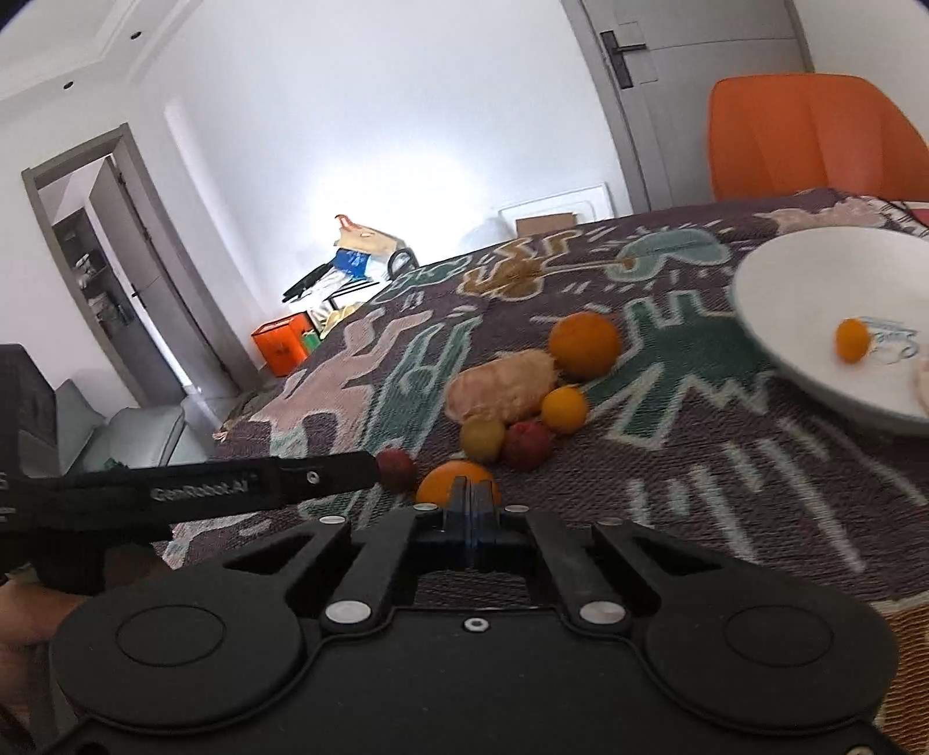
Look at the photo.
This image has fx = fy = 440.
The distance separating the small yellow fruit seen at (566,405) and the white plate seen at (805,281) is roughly eighteen centimetres.
